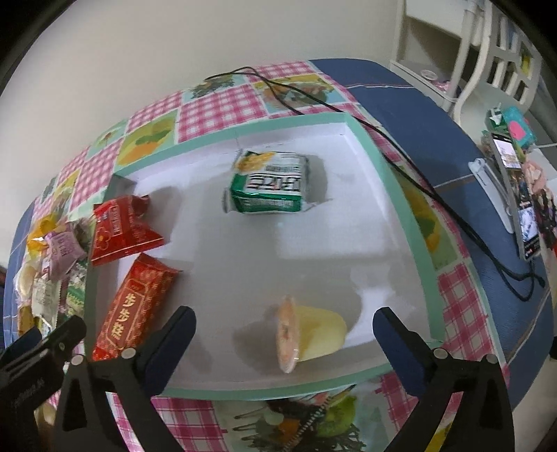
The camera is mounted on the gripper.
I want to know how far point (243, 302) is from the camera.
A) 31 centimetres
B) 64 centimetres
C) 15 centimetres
C)
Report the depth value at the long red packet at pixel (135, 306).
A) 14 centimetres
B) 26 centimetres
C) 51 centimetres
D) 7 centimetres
A)
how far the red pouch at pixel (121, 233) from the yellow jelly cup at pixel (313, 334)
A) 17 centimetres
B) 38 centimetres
A)
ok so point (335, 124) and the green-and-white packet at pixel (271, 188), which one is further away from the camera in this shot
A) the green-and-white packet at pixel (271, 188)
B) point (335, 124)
B)
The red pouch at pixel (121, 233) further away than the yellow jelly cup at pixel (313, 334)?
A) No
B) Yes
B)
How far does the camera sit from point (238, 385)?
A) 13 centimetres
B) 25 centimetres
A)
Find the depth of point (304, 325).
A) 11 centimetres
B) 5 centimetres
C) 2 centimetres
A)
